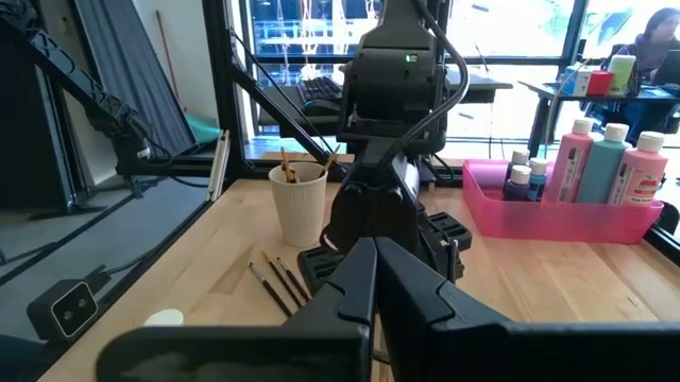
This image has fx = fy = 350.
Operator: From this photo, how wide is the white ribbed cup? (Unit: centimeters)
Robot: About 7 centimeters.
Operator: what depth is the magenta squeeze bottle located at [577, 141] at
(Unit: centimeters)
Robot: About 55 centimeters.
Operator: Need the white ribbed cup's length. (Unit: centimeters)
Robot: About 13 centimeters.
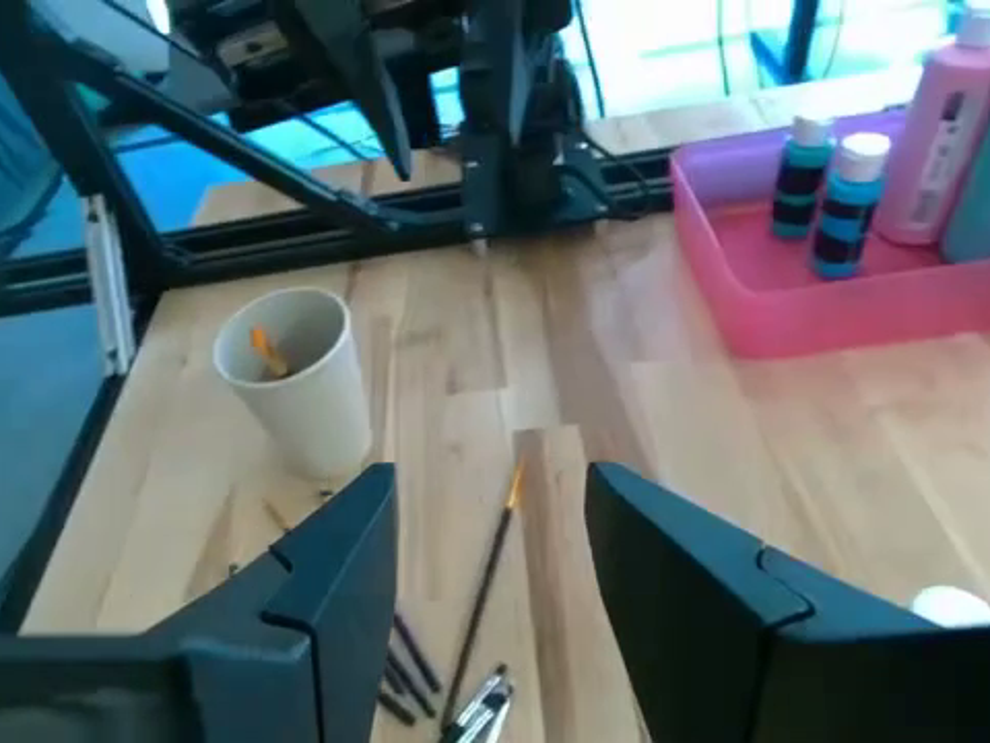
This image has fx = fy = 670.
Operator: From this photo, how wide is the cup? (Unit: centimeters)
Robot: About 7 centimeters.
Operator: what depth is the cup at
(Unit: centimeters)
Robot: About 38 centimeters.
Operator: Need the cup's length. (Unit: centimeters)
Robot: About 12 centimeters.
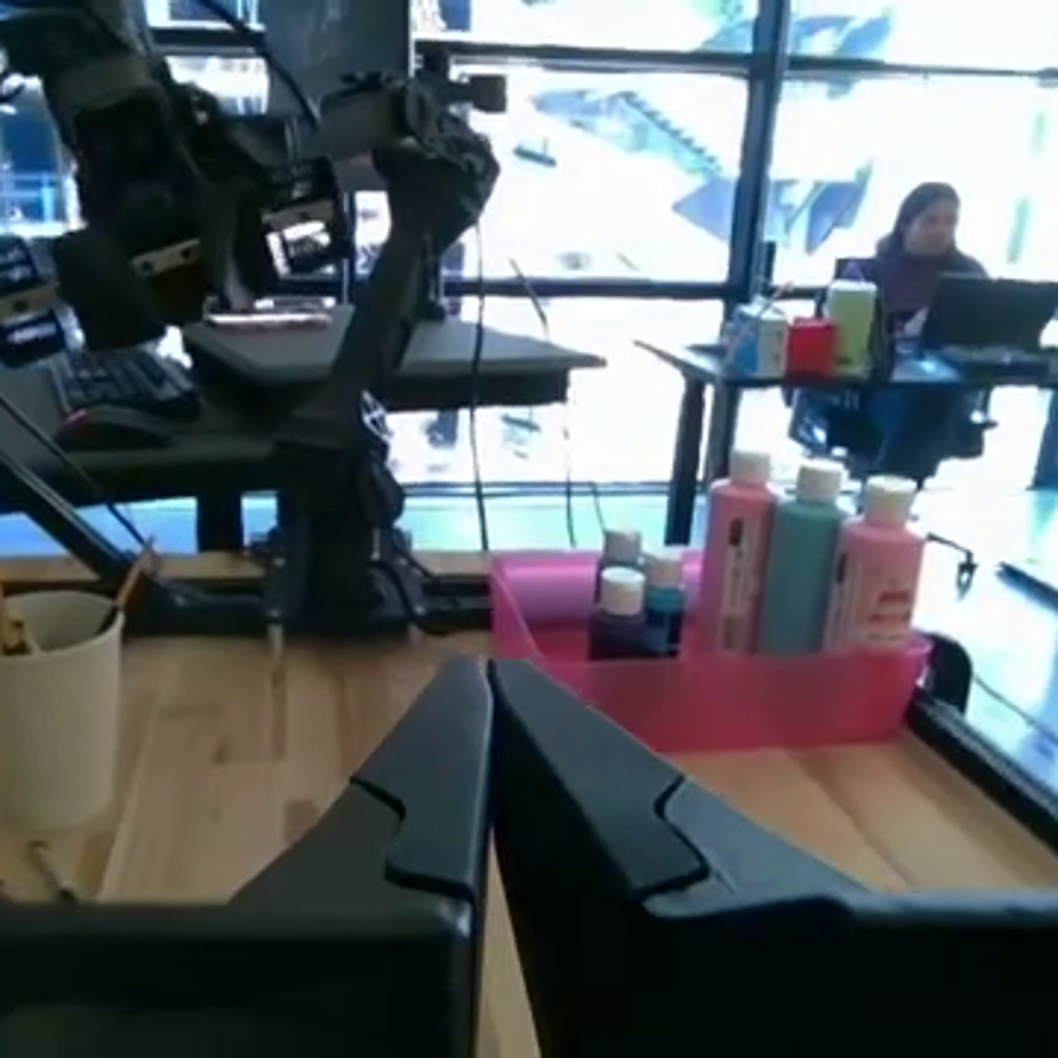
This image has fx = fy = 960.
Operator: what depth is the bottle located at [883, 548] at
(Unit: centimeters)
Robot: About 56 centimeters.
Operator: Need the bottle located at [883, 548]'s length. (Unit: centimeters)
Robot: About 11 centimeters.
